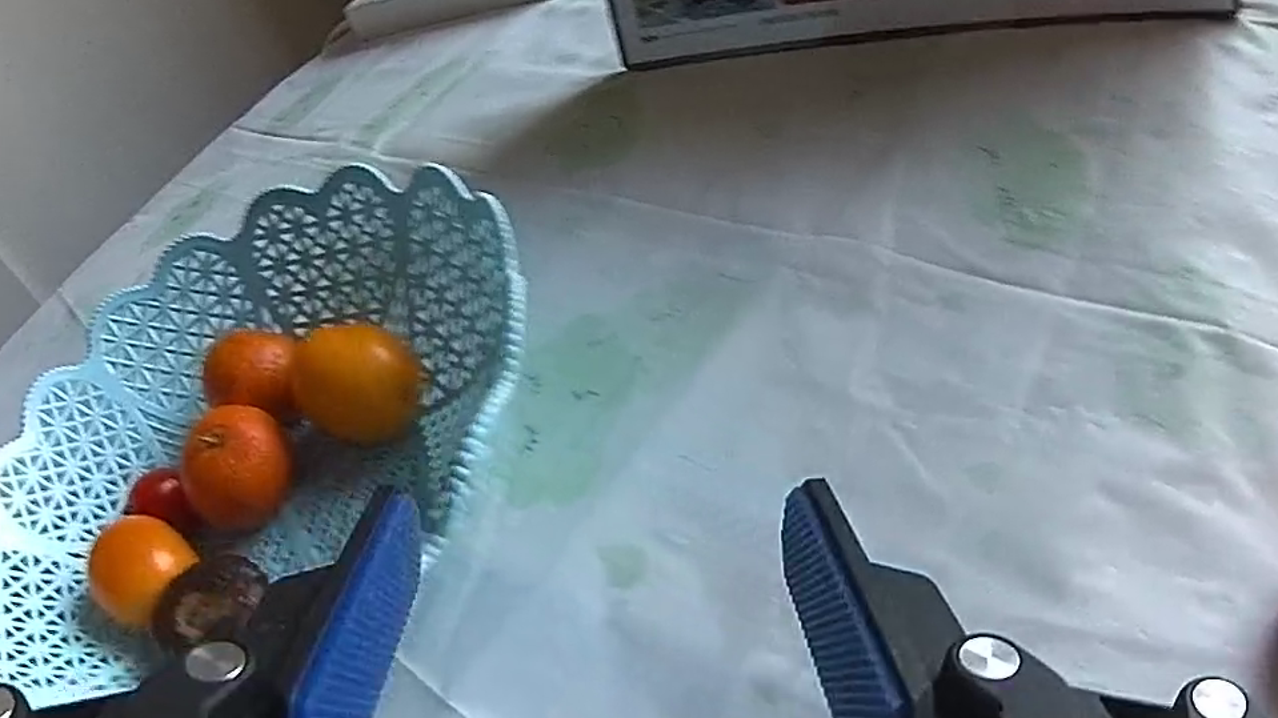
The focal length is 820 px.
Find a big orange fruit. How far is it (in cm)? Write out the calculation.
Pixel: (353, 381)
Endpoints: (357, 323), (357, 442)
Size in the image = 442 - 323 = 119 px
Physical size: about 3.7 cm
Distance from the camera = focal length * physical size / size in the image = 820 * 3.7 / 119 = 25.5 cm
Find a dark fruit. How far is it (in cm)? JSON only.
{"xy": [212, 598], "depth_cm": 19.4}
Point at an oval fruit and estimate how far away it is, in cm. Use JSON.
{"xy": [139, 556], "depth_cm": 20.7}
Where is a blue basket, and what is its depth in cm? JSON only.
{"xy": [420, 261], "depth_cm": 26.7}
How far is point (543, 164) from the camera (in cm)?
35.0
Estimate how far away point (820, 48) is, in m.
0.345
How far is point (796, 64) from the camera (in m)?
0.342
